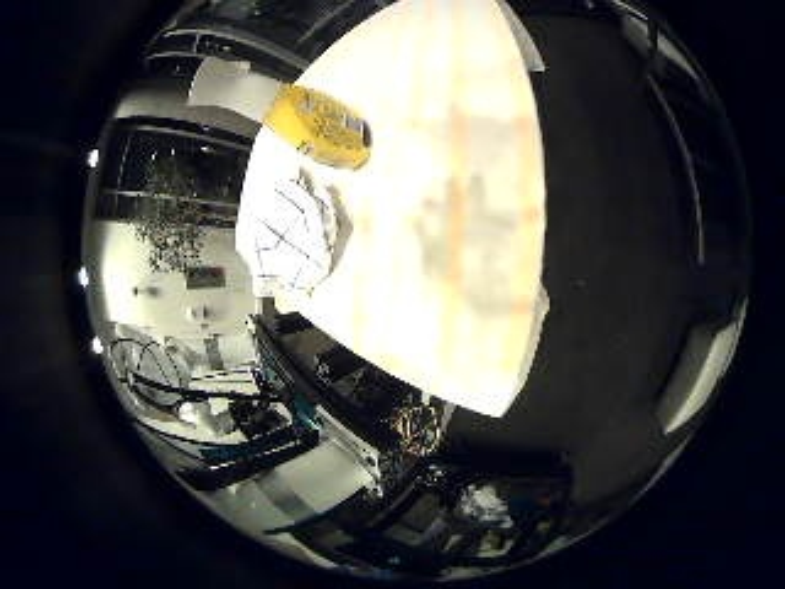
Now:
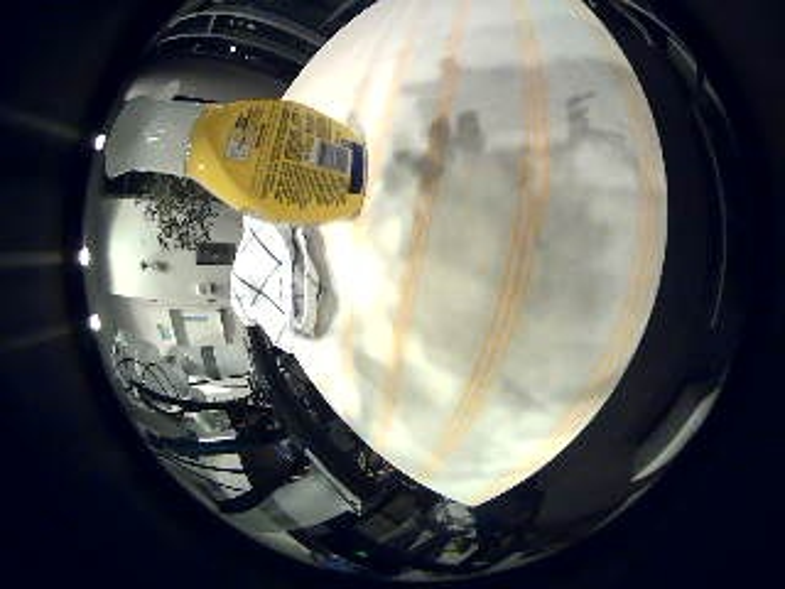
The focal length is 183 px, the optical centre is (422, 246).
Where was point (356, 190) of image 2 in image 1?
[366, 144]
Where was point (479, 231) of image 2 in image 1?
[440, 141]
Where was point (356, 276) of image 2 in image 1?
[368, 196]
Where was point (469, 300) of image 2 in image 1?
[440, 174]
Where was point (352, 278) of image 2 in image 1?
[365, 200]
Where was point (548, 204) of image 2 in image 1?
[470, 121]
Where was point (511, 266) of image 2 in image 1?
[458, 150]
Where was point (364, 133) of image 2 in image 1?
[366, 117]
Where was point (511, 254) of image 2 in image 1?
[456, 145]
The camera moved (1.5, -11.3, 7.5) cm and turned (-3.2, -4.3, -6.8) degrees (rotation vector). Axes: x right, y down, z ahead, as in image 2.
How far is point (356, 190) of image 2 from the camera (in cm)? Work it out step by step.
In image 1: (366, 144)
Lens distortion: too large to triangulate
Depth ~ 15.2 cm
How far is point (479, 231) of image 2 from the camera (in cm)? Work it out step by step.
In image 1: (440, 141)
Lens distortion: too large to triangulate
Depth ~ 10.1 cm
